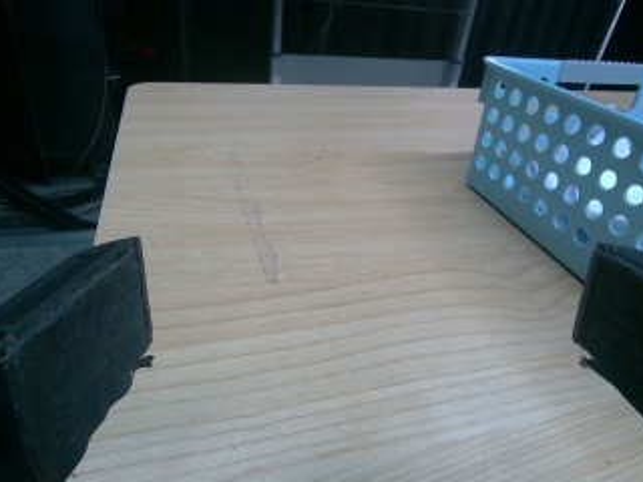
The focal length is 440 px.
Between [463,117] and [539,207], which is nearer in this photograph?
[539,207]

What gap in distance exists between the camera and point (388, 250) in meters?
0.239

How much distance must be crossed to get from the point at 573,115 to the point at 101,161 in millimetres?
1558

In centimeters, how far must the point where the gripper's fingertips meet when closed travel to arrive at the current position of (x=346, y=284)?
9.9

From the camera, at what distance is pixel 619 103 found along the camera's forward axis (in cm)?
53.4

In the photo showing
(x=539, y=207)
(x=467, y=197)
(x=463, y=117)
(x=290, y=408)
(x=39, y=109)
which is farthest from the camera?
(x=39, y=109)

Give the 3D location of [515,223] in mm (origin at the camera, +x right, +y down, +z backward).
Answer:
(122, -11, -274)

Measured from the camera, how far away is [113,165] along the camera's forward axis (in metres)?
0.290

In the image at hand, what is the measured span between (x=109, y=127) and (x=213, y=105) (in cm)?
121.4

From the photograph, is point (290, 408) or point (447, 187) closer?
point (290, 408)

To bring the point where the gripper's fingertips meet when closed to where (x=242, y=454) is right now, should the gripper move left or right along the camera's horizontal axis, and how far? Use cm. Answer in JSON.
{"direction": "left", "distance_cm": 3.5}

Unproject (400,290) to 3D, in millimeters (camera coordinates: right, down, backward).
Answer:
(38, 24, -212)

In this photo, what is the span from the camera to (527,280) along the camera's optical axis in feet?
0.745

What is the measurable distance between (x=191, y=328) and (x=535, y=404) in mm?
137

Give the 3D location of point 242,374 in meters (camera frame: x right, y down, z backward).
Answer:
(-0.030, 0.050, -0.162)

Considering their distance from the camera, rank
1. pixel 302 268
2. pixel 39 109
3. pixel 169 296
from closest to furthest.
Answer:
pixel 169 296
pixel 302 268
pixel 39 109

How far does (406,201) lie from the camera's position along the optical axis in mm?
285

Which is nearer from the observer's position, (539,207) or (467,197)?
(539,207)

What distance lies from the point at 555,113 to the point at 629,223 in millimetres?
71

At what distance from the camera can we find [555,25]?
145.7 centimetres

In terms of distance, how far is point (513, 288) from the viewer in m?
0.221

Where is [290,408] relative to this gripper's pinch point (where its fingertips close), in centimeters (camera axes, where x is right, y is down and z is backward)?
(-2.1, 5.1, -3.9)

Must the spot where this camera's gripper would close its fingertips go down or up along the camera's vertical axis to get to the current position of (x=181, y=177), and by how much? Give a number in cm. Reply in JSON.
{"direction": "up", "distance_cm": 4.9}

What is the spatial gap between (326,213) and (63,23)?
137.2 centimetres

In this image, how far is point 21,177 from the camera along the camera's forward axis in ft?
4.666

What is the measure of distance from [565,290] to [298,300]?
0.138 meters

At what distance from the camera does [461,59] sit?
1.437m
